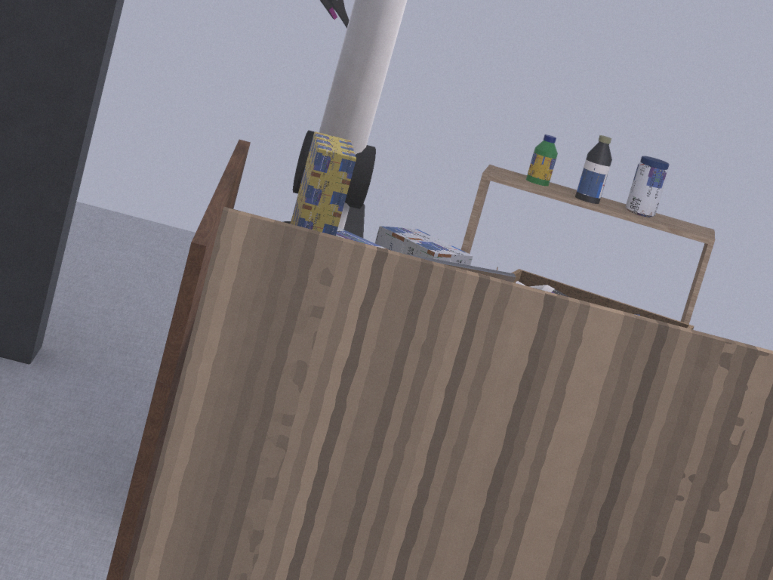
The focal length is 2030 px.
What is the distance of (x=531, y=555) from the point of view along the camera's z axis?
249.3 centimetres

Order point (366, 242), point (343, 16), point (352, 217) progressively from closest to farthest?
1. point (366, 242)
2. point (343, 16)
3. point (352, 217)

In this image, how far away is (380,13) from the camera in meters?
3.219

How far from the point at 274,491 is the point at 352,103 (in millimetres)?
963

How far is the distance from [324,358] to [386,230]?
0.879 metres

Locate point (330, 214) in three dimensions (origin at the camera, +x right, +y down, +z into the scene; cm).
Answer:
(-8.4, -11.2, 301.4)

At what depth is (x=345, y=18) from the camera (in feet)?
12.343

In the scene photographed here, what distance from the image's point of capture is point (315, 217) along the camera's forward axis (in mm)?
3013

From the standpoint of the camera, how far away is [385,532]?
2.487 meters

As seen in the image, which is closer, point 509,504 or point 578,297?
point 509,504

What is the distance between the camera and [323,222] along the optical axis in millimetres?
3016

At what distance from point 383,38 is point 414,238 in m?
0.324

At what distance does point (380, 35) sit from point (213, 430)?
98.6 centimetres

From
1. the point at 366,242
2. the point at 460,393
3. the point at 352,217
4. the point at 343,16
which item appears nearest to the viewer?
the point at 460,393

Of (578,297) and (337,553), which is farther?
(578,297)

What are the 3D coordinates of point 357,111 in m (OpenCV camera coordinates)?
(-0.047, -0.288, 3.269)

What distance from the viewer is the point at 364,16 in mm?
3226

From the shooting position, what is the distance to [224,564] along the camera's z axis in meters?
2.495

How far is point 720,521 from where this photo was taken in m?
2.484

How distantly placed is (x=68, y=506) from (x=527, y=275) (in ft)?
5.194

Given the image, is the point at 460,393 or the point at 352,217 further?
the point at 352,217

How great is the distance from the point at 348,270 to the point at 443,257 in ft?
2.715

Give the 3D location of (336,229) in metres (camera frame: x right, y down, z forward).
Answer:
(-0.075, -0.091, 3.019)
